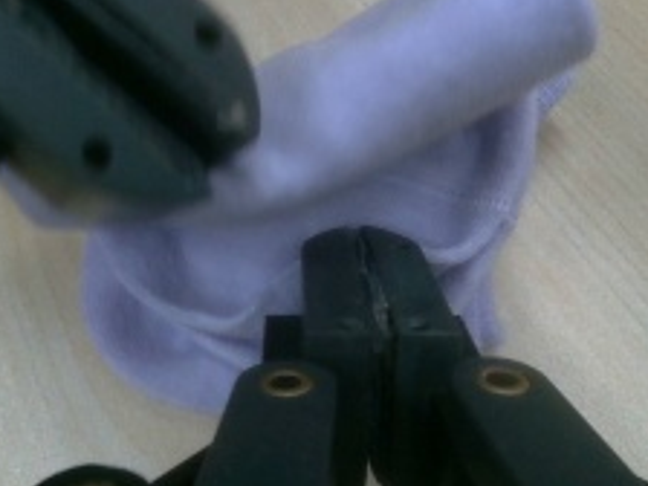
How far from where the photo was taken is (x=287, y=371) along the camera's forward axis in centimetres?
5.8

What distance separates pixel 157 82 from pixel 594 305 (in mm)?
88

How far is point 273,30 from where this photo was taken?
14.8 cm

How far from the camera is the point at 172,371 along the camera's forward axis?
10.7 centimetres

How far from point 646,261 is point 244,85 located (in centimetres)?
9.0

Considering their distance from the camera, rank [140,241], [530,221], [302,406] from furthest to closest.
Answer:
1. [530,221]
2. [140,241]
3. [302,406]

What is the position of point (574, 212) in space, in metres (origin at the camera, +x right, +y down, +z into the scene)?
(0.048, -0.006, 0.122)

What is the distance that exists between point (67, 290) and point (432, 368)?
0.091 meters

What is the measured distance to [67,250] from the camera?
133mm

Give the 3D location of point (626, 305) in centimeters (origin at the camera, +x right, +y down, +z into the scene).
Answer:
(5.4, 1.1, 11.4)

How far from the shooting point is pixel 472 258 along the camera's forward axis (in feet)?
0.331

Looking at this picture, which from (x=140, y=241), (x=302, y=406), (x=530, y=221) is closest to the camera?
(x=302, y=406)

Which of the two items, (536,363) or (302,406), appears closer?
(302,406)

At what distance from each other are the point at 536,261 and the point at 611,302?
0.57 inches

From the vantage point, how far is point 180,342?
106 mm

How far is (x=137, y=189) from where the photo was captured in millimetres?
61

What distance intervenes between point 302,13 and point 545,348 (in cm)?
9.3

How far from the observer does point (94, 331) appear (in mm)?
120

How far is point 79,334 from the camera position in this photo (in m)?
0.125

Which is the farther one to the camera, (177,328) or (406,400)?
(177,328)

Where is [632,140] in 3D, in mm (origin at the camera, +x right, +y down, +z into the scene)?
(60, -20, 126)

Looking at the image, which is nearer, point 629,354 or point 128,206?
point 128,206
